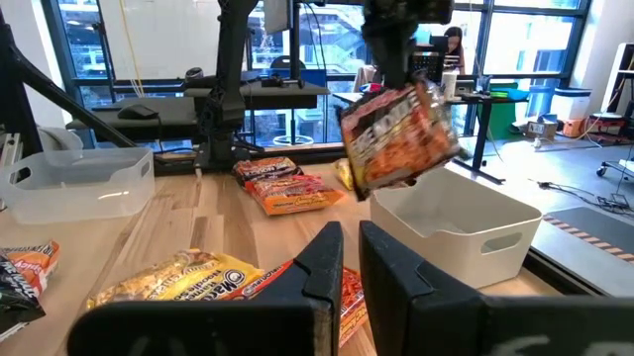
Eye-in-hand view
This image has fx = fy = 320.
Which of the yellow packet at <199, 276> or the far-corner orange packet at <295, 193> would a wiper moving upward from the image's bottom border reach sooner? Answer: the yellow packet
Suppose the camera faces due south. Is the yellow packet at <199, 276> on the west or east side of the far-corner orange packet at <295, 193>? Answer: east
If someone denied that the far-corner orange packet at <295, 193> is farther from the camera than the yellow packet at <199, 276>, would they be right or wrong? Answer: wrong
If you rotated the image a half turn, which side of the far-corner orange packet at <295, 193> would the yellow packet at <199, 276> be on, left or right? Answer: right
